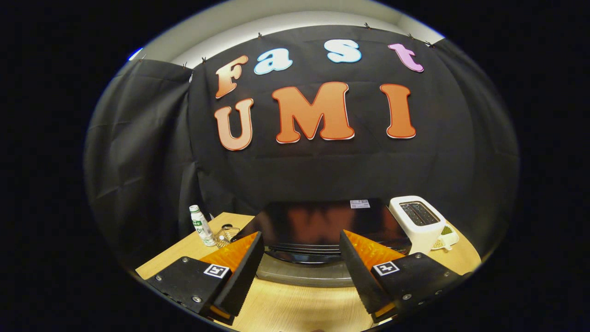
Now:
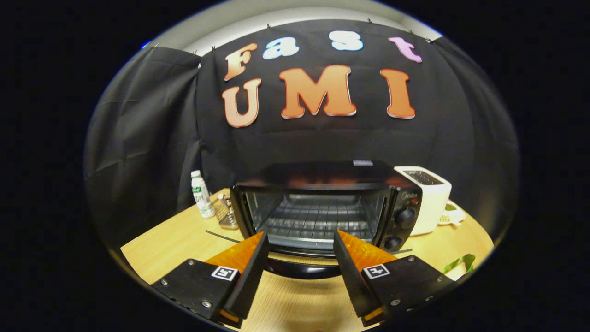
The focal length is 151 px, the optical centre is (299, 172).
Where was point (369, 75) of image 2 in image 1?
[368, 91]
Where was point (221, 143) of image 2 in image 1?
[217, 166]
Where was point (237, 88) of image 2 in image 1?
[229, 108]
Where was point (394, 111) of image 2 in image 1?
[394, 132]
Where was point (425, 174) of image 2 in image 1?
[422, 206]
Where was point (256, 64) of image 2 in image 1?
[248, 80]
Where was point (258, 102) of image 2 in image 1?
[251, 125]
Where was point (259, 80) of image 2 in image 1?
[251, 100]
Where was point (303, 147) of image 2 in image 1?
[299, 173]
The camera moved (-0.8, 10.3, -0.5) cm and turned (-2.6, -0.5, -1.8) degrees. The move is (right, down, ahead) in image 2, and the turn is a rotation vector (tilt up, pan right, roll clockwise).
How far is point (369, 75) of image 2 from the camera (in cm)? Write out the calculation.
Same point in image 1: (368, 91)
Lens distortion: too large to triangulate
Depth ≈ 49.0 cm
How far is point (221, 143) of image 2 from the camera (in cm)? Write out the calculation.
Same point in image 1: (217, 166)
Lens distortion: too large to triangulate
Depth ≈ 80.0 cm
